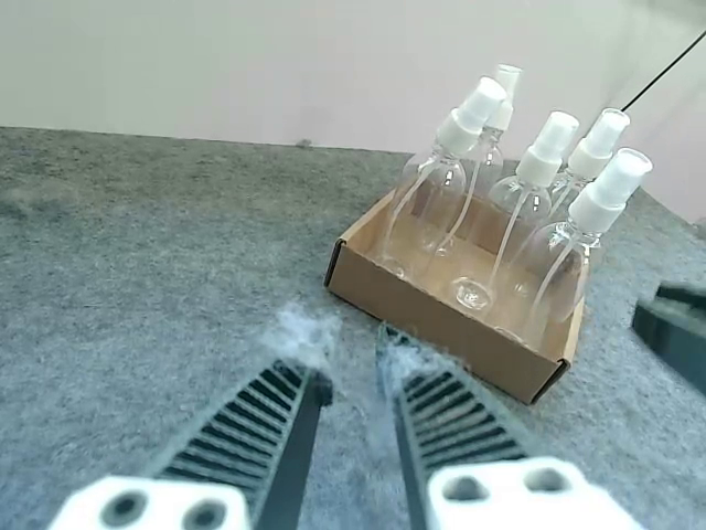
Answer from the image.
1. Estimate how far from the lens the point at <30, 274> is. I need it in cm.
27.1 cm from the camera.
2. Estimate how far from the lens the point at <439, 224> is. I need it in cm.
34.7 cm from the camera.
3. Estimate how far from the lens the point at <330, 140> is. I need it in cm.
50.9 cm from the camera.
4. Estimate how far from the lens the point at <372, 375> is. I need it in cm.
28.8 cm from the camera.
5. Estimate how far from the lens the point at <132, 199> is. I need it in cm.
35.1 cm from the camera.
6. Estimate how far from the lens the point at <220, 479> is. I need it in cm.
8.3 cm from the camera.
